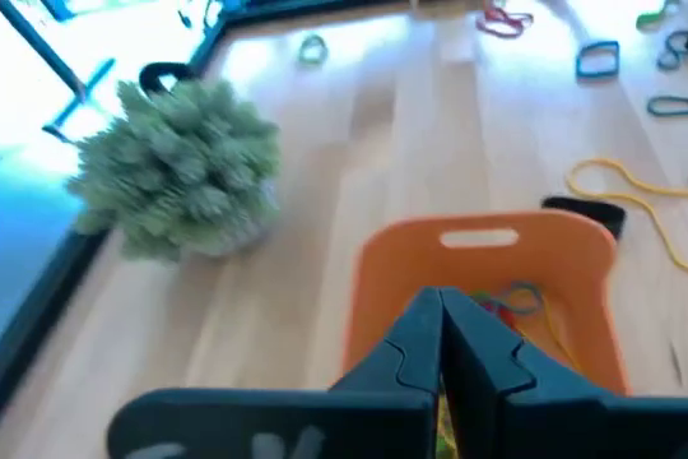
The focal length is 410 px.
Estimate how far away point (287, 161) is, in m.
0.439
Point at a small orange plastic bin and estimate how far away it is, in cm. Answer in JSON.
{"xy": [559, 254], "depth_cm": 25.4}
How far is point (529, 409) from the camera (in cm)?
4.9
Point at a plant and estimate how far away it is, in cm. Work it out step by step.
Position in the image: (172, 182)
Opposite edges: (173, 87), (173, 259)
Apparent size = 259 - 87 = 172 px
True size: about 12.6 cm
Depth = focal length * true size / apparent size = 410 * 12.6 / 172 = 30.0 cm
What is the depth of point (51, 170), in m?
2.242
